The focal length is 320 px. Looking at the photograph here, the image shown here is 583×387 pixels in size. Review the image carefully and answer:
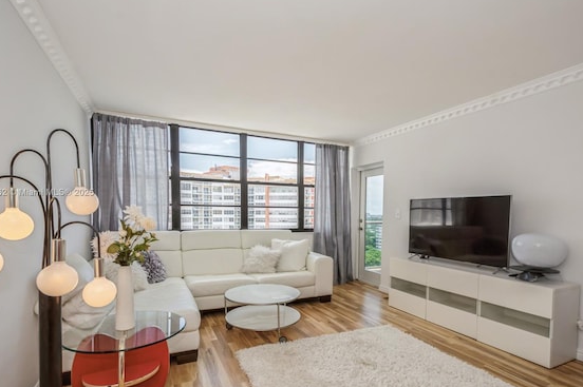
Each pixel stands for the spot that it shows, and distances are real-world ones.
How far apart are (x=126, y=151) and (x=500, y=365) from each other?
4.43 m

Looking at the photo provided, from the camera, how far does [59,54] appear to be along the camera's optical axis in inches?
92.3

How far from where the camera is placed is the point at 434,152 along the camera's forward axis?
385 cm

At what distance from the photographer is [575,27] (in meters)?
1.99

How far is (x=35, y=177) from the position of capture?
6.66 feet

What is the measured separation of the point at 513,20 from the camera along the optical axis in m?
1.91

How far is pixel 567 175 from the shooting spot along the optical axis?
8.58 ft

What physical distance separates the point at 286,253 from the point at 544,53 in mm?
3311

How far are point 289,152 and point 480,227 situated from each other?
9.97 ft

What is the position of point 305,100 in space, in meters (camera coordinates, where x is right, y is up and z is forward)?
(0.15, 1.00, 3.40)

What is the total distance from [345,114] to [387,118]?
23.4 inches

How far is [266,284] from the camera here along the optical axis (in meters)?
3.71

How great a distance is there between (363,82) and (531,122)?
62.7 inches

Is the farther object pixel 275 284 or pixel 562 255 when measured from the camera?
pixel 275 284

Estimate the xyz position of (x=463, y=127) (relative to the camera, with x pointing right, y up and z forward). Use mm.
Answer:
(1920, 745, 3496)

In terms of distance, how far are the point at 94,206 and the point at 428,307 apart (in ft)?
10.9

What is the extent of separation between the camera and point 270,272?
4.11 meters

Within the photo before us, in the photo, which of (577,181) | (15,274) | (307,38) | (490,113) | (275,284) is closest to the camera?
(15,274)

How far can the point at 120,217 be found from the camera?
3872mm

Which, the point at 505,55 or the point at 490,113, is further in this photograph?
the point at 490,113

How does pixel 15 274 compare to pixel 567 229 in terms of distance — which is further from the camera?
pixel 567 229

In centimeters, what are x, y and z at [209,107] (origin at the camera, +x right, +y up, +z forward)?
(-95, 101, 369)

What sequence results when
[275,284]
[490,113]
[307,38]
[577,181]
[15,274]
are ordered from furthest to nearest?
[275,284], [490,113], [577,181], [307,38], [15,274]
